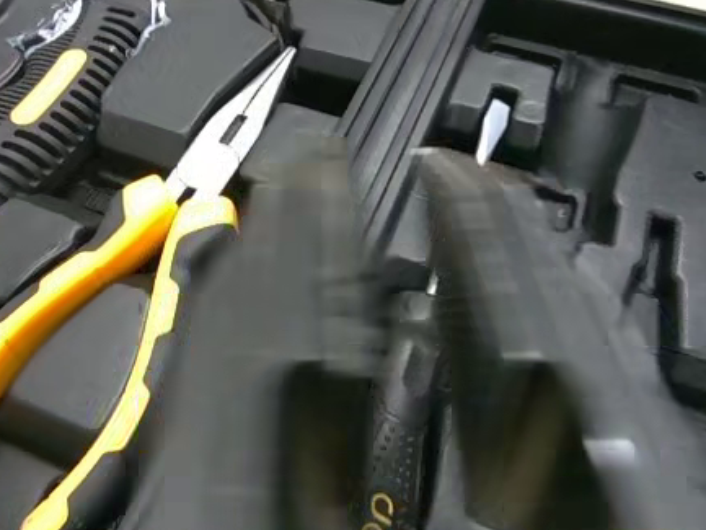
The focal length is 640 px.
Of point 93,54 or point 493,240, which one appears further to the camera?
point 93,54

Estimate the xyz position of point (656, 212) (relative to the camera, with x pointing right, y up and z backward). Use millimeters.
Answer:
(84, 15, -177)

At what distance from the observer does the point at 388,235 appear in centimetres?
17.5

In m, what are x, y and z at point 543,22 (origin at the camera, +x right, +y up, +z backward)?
(0.067, 0.086, -0.220)

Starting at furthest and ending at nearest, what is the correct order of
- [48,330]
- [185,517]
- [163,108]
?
[163,108] > [48,330] > [185,517]

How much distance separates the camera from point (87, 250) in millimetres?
160

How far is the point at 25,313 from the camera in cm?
14.8

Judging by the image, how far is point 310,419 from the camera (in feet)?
0.23

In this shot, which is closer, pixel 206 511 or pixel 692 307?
pixel 206 511

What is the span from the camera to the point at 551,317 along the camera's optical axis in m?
0.07

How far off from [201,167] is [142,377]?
2.55 inches

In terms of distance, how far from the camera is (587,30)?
0.708 ft

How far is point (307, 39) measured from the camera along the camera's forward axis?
8.25 inches

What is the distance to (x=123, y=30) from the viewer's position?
0.21 metres

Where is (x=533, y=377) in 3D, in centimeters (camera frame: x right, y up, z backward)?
(1.9, -1.2, -6.9)

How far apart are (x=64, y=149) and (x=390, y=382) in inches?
4.64

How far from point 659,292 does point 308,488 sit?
132 mm

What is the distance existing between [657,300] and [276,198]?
0.13 metres

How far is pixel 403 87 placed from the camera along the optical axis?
20.0cm

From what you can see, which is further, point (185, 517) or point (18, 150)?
point (18, 150)

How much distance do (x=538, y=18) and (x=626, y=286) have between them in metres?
0.11

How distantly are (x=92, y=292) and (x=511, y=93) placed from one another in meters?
0.14

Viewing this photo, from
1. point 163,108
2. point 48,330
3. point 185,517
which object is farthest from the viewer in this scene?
point 163,108
